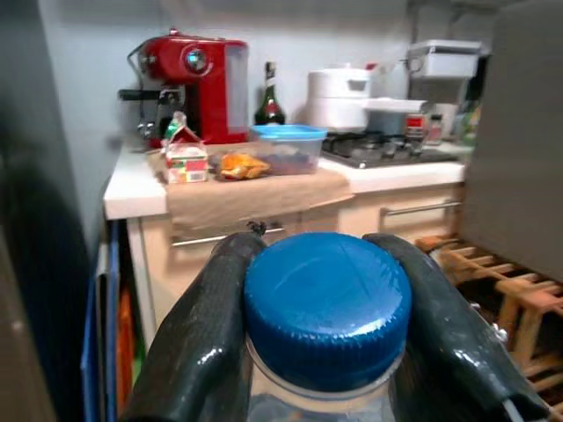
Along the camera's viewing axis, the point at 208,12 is 997 millimetres out.
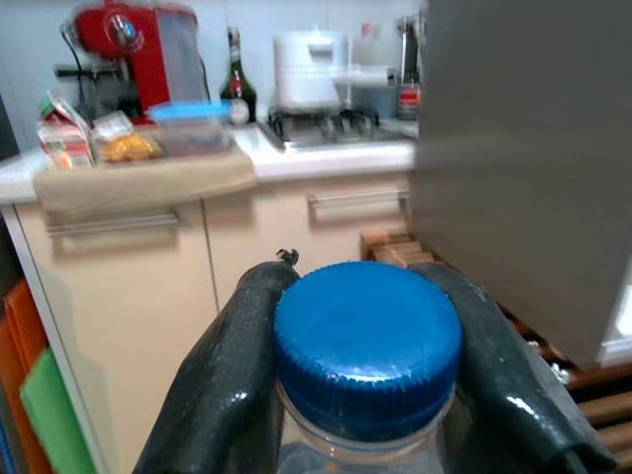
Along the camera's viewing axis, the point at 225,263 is 741 millimetres out.
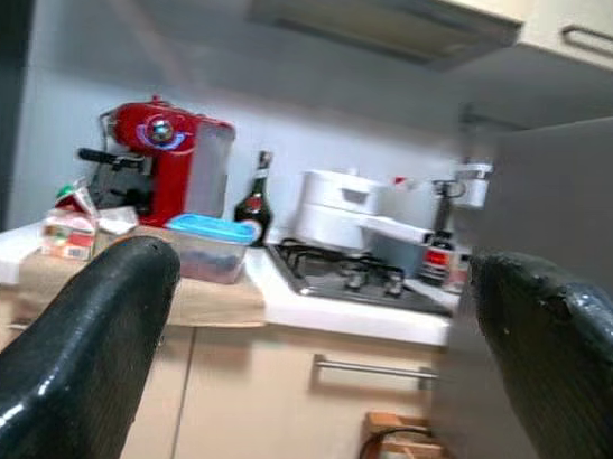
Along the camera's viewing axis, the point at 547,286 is 78 millimetres out.
